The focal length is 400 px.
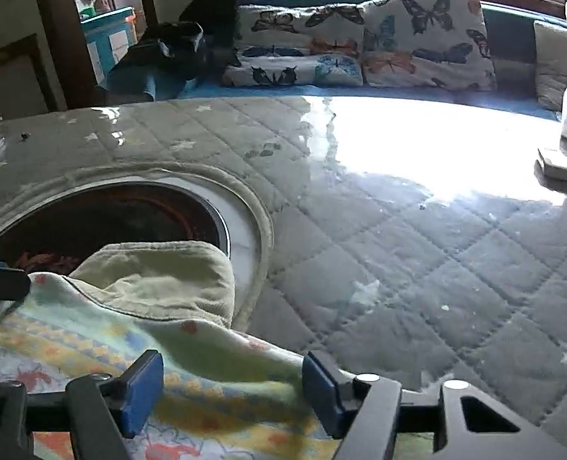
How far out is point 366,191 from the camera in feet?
1.01

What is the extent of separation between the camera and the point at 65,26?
2.18 meters

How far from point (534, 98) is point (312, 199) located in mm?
1726

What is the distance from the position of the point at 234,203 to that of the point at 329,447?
205 millimetres

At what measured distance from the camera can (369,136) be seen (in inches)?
15.30

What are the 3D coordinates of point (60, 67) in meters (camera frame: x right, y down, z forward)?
(-1.466, -1.146, 2.278)

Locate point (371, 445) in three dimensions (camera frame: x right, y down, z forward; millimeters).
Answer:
(17, 38, 64)

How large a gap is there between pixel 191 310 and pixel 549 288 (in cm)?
21.5

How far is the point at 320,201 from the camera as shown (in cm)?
30.0

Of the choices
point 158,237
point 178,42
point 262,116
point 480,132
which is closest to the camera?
point 158,237

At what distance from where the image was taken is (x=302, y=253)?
25.4cm

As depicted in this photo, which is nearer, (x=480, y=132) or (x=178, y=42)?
(x=480, y=132)

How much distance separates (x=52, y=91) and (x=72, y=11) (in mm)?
601

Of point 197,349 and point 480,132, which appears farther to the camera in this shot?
point 480,132

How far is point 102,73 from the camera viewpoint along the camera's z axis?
3.00 metres

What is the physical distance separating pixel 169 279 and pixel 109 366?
0.07m

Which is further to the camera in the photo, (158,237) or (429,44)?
(429,44)

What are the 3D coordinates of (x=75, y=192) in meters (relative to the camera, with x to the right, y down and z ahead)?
(-0.200, -0.039, 0.353)

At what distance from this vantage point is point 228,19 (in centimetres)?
169.7

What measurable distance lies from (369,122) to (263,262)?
0.797 feet

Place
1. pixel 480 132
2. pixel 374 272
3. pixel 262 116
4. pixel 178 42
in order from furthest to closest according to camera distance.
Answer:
pixel 178 42
pixel 262 116
pixel 480 132
pixel 374 272

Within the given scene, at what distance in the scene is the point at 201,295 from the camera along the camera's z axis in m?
0.21

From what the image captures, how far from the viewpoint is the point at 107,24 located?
2920mm
